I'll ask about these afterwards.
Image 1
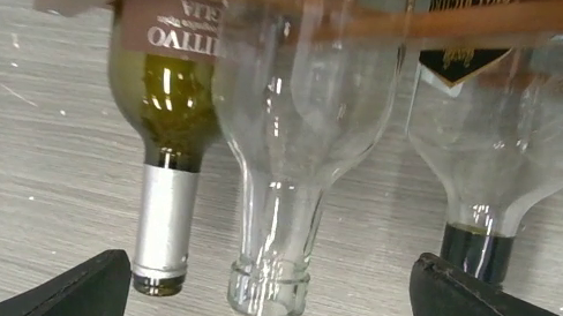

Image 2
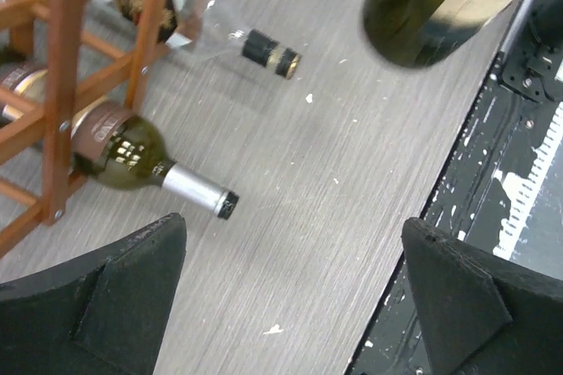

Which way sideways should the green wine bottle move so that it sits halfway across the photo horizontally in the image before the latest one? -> right
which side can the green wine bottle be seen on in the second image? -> right
